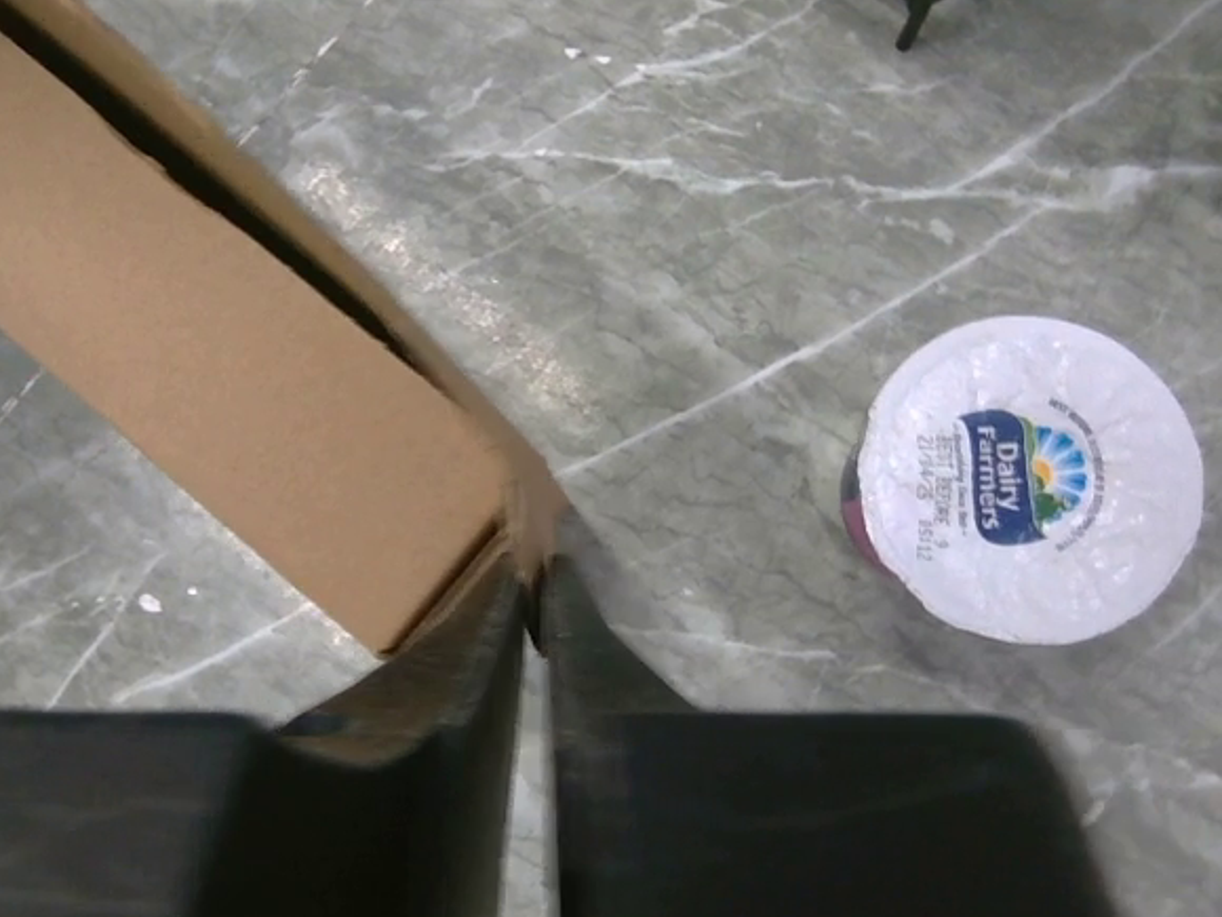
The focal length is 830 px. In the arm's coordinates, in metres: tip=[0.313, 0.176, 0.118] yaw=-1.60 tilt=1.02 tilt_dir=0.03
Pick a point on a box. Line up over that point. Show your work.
Box: at (49, 171)
Going straight down, the gripper lands at: (587, 580)
Offset right in the image ~ -0.103 m
Offset up in the image ~ 0.084 m
Image right, in the arm's axes = (cos(yaw), sin(yaw)) = (cos(-1.60), sin(-1.60)) = (-0.029, -1.000)
Image up, in the arm's axes = (-sin(yaw), cos(yaw)) = (1.000, -0.029)
Move = offset right * image right + offset up * image up = -0.103 * (-0.029, -1.000) + 0.084 * (1.000, -0.029) = (0.087, 0.101) m
Goal = tip + move = (0.313, 0.176) + (0.087, 0.101) = (0.400, 0.277) m
Length of the move = sqrt(0.087**2 + 0.101**2) = 0.133 m
Lined up already (within 0.02 m)? 0.133 >= 0.02, so no
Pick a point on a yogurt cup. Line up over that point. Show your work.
Yogurt cup: at (1033, 464)
Going straight down, the gripper lands at: (587, 580)
Offset right in the image ~ 0.106 m
Offset up in the image ~ 0.024 m
Image right, in the arm's axes = (cos(yaw), sin(yaw)) = (cos(-1.60), sin(-1.60)) = (-0.029, -1.000)
Image up, in the arm's axes = (-sin(yaw), cos(yaw)) = (1.000, -0.029)
Move = offset right * image right + offset up * image up = 0.106 * (-0.029, -1.000) + 0.024 * (1.000, -0.029) = (0.021, -0.107) m
Goal = tip + move = (0.313, 0.176) + (0.021, -0.107) = (0.334, 0.069) m
Length of the move = sqrt(0.021**2 + (-0.107)**2) = 0.109 m
Lined up already (within 0.02 m)? 0.109 >= 0.02, so no
